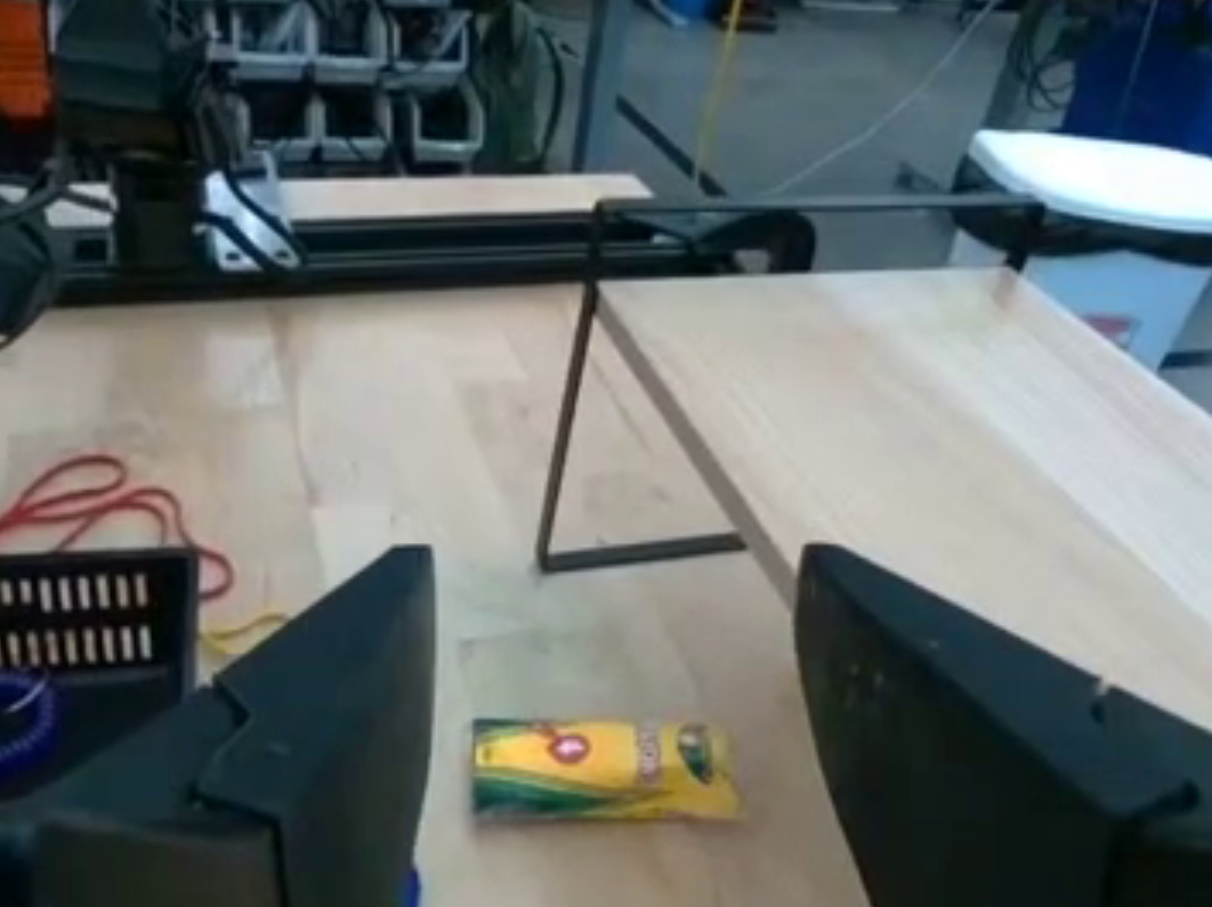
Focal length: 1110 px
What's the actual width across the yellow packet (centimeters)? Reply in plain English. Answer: Looks like 3.3cm.
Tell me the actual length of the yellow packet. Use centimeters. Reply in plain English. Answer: Roughly 9.6cm at its longest.
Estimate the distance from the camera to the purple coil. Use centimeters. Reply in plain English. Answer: I'd estimate 41.1cm.
